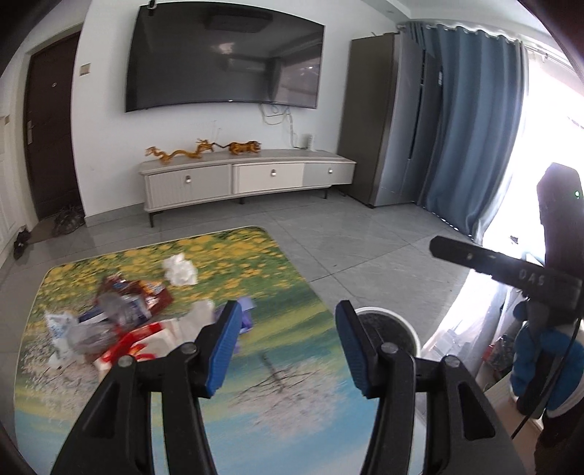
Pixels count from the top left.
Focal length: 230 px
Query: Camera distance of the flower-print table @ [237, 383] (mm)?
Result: 229
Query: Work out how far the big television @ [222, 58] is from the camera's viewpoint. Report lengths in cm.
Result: 114.4
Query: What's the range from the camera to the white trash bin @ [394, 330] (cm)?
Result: 59.4
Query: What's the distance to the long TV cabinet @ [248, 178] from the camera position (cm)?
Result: 157.4
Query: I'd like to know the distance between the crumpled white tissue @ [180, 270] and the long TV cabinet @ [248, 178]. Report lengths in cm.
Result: 133.2
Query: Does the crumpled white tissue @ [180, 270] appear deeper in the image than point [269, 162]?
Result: no
